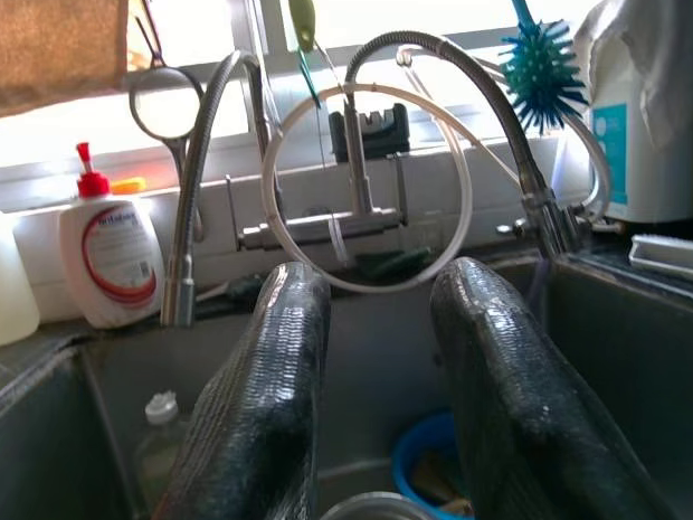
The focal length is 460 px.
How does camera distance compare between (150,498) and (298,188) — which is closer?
(150,498)

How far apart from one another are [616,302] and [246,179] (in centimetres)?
38.3

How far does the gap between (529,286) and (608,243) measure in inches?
3.66

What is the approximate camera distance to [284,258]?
1.643ft

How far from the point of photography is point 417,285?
19.24 inches

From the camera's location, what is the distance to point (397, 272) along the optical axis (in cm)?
48.9

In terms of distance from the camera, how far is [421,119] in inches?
20.84

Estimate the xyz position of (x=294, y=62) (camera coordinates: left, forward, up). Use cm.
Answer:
(5.3, 45.6, 20.4)

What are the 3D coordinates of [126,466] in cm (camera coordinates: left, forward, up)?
(23.5, 47.5, -22.1)

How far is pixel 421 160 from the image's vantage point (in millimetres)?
514

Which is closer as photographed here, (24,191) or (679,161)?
(679,161)

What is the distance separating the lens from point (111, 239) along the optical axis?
44.9cm

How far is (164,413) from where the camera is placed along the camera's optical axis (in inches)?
16.38

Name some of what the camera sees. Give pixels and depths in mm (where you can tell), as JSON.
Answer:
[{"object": "chrome faucet", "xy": [362, 182], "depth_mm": 484}, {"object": "small clear bottle", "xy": [155, 440]}, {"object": "white soap bottle", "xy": [106, 262], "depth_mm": 449}]

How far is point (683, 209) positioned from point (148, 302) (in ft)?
1.778

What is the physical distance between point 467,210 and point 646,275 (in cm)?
19.4

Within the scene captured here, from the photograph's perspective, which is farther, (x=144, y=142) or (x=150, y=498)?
(x=144, y=142)

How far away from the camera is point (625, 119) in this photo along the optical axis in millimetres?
428
